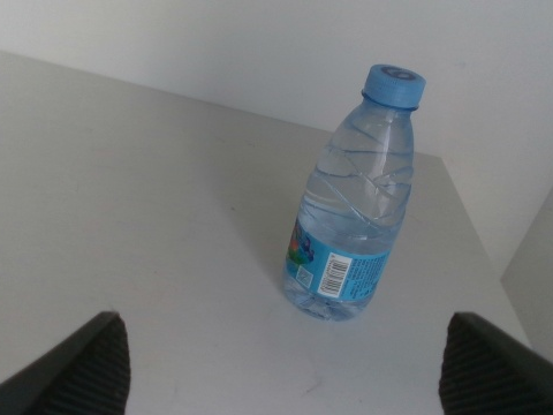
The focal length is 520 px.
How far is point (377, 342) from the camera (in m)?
0.342
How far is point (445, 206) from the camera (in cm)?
53.2
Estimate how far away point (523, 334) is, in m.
0.384
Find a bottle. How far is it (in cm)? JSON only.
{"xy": [357, 189], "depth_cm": 29.2}
